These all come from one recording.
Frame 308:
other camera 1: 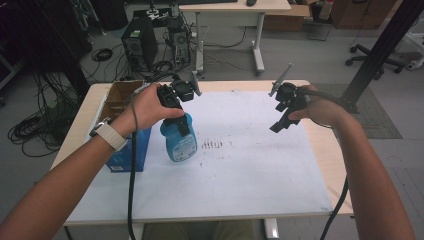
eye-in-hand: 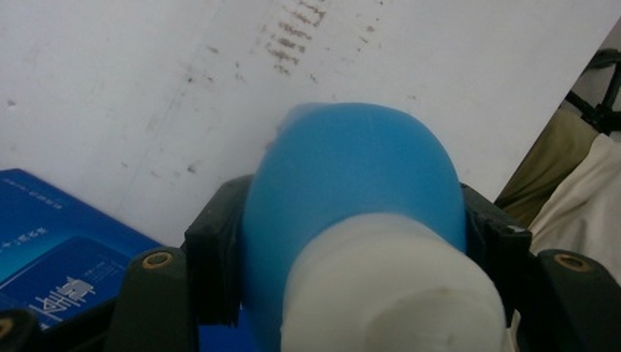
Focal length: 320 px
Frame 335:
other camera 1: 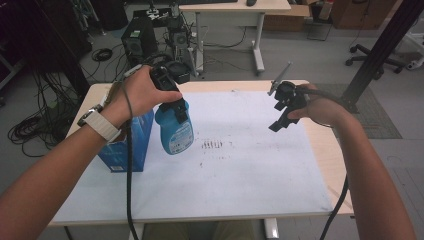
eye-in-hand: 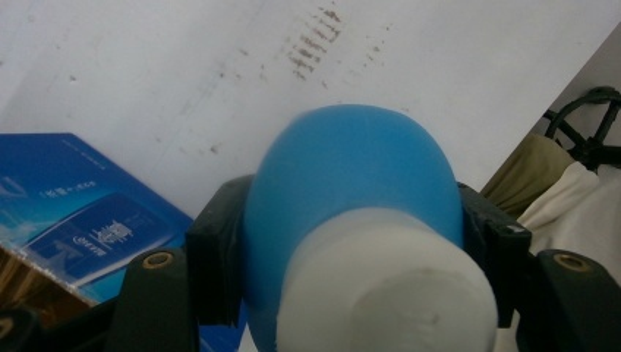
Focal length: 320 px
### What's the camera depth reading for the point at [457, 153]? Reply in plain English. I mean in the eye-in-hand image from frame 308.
The point at [457, 153] has a depth from the camera of 29.1 cm.

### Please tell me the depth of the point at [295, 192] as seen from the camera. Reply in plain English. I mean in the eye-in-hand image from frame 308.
The camera is separated from the point at [295, 192] by 8.0 cm.

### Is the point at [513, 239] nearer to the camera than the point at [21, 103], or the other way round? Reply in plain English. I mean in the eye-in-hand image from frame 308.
From the camera's viewpoint, the closer of the point at [21, 103] and the point at [513, 239] is the point at [513, 239].

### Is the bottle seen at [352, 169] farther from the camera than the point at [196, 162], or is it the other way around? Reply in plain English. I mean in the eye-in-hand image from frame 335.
From the camera's viewpoint, the farther of the bottle seen at [352, 169] and the point at [196, 162] is the point at [196, 162].

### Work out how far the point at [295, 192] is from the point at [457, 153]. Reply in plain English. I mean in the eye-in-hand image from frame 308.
Taking depth into account, the point at [295, 192] and the point at [457, 153] are 25.4 cm apart.

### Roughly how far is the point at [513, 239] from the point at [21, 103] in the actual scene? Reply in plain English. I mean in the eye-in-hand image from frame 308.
The straight-line distance between the point at [513, 239] and the point at [21, 103] is 35.6 cm.

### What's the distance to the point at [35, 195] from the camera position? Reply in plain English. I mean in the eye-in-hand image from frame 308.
From the look of it, the point at [35, 195] is 25.0 cm from the camera.

